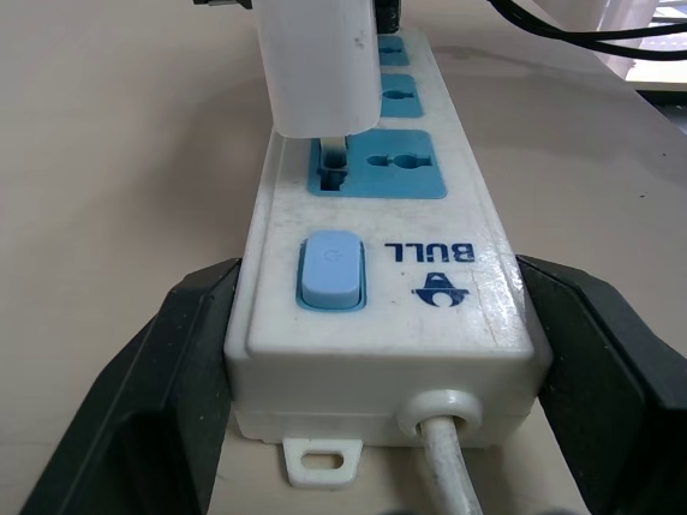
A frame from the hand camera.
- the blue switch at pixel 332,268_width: 1.2 centimeters
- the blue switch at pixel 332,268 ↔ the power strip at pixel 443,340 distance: 2.4 centimeters
